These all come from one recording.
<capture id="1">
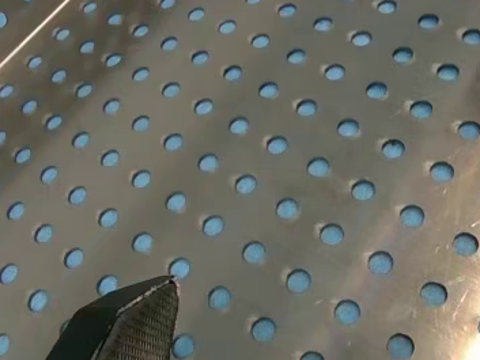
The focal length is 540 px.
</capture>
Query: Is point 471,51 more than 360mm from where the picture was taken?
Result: no
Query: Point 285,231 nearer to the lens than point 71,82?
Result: yes
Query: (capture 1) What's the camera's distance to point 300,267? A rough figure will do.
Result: 136mm
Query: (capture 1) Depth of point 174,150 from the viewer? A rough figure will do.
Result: 167mm
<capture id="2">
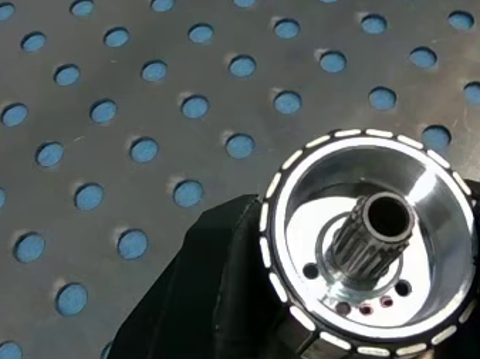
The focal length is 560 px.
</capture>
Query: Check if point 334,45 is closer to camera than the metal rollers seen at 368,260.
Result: no
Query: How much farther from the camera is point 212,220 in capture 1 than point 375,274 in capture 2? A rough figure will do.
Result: 57mm
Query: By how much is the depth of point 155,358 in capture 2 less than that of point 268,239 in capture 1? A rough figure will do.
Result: 73mm
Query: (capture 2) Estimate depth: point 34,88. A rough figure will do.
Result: 137mm
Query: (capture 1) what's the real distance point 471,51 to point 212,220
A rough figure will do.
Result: 89mm
